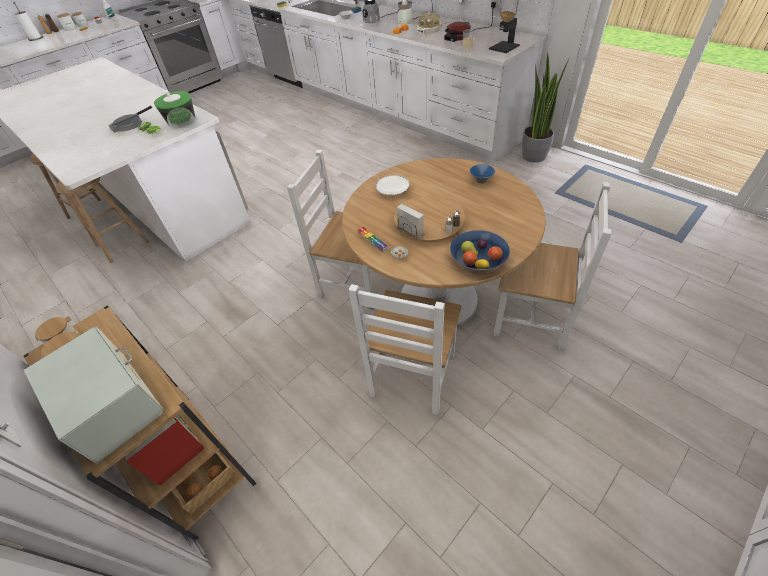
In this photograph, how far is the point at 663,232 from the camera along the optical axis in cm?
314.7

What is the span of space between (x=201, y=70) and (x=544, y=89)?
4386mm

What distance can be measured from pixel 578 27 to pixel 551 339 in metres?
2.513

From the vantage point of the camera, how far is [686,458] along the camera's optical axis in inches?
81.77

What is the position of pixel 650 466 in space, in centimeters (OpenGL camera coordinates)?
(130.1, -87.1, -206.5)

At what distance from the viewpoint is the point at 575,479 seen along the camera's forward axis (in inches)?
80.73

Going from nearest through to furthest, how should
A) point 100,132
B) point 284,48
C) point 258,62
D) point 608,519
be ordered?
point 608,519 < point 100,132 < point 284,48 < point 258,62

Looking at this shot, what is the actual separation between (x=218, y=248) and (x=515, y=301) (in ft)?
7.639

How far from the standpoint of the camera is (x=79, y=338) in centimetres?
150.5

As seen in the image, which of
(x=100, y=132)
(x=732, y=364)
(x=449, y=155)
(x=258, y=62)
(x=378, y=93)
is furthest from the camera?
(x=258, y=62)

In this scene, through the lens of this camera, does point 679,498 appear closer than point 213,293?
Yes

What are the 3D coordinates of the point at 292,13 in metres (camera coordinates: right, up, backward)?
(-0.988, 2.963, -4.564)

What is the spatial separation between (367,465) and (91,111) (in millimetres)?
3243

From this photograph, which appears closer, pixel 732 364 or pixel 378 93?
pixel 732 364

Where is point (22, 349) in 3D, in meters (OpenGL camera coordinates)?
(-2.445, -0.416, -2.860)

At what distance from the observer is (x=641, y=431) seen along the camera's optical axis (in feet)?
7.156

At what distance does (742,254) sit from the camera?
9.671 feet

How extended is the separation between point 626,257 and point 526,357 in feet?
3.885

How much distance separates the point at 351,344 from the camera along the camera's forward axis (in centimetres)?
268.4

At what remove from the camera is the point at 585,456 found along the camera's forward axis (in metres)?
2.119

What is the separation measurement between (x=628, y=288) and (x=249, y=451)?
2.569 metres

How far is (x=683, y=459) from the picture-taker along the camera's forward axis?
6.812 feet

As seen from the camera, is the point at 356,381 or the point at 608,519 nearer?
the point at 608,519
